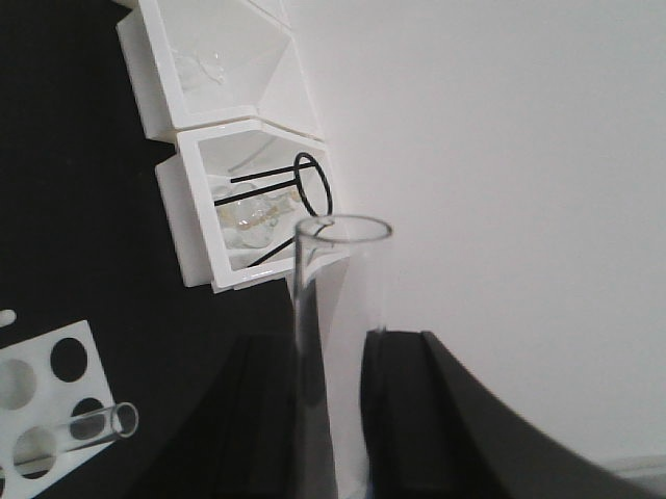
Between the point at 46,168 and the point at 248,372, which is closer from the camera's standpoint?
the point at 248,372

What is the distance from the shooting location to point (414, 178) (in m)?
0.641

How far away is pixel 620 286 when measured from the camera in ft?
1.880

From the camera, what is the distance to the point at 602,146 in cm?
57.3

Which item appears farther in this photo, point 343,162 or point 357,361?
point 343,162

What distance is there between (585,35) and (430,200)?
244 millimetres

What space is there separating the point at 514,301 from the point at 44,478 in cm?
50.1

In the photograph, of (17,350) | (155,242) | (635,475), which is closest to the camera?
(17,350)

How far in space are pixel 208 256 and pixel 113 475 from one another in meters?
0.189

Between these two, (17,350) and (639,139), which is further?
(639,139)

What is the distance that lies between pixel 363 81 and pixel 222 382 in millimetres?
608

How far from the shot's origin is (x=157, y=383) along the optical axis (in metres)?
0.442

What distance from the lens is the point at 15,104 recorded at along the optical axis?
414 millimetres

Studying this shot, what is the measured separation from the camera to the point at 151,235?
488 millimetres

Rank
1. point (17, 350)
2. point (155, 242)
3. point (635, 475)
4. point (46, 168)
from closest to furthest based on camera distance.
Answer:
1. point (17, 350)
2. point (46, 168)
3. point (155, 242)
4. point (635, 475)

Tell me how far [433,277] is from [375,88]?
247 mm

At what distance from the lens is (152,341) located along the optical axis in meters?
0.450

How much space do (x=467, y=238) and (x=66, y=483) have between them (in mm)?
467

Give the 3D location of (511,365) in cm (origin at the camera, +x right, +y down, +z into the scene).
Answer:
(20.9, 15.5, 61.3)

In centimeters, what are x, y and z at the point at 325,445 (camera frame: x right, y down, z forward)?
(-0.2, 4.2, 10.2)

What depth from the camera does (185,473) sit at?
0.238 feet

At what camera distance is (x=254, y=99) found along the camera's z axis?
0.701m

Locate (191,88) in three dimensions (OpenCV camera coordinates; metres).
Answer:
(-0.180, -0.184, 0.659)
